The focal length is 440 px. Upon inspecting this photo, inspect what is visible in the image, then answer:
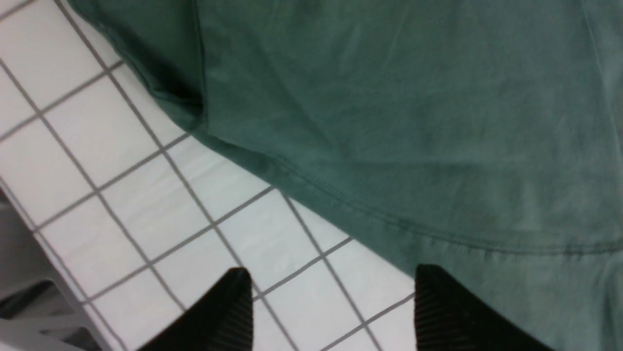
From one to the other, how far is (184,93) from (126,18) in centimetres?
4.4

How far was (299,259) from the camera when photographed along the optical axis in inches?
9.61

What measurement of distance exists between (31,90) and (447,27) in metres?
0.21

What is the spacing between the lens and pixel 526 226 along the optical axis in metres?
0.24

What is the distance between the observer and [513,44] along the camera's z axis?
22.8 cm

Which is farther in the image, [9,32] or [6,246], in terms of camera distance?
[6,246]

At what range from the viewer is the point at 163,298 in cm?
24.2

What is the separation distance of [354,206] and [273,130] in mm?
60

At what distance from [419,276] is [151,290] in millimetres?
178

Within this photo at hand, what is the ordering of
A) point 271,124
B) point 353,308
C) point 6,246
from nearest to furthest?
1. point 271,124
2. point 353,308
3. point 6,246

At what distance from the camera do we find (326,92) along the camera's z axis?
22.5 centimetres

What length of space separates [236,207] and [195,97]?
0.200ft

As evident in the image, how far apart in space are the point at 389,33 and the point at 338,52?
27mm

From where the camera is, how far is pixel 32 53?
220 mm

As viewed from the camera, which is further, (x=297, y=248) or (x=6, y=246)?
(x=6, y=246)

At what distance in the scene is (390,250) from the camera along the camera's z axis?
240 mm

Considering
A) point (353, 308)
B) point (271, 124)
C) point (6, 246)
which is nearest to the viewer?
point (271, 124)

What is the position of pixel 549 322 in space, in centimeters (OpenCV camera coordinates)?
(12.8, 7.8, 24.8)

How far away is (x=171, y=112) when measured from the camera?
0.22m

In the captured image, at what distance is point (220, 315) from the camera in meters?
0.09

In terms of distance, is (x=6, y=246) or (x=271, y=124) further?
(x=6, y=246)

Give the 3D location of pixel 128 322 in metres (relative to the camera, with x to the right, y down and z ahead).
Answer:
(-0.106, 0.076, 0.244)

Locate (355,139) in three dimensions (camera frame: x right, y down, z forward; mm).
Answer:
(18, -23, 230)
